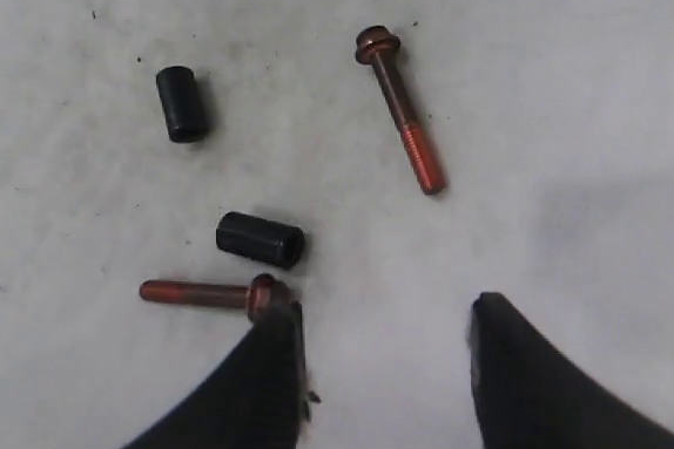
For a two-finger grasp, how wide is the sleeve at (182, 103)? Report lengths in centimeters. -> 1.7
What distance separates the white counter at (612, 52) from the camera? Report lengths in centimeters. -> 20.1
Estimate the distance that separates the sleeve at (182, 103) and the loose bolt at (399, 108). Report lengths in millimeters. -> 93
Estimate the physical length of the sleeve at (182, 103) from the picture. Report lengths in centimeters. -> 3.3
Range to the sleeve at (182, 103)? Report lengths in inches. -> 9.5
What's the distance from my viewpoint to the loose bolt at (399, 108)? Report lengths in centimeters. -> 21.9
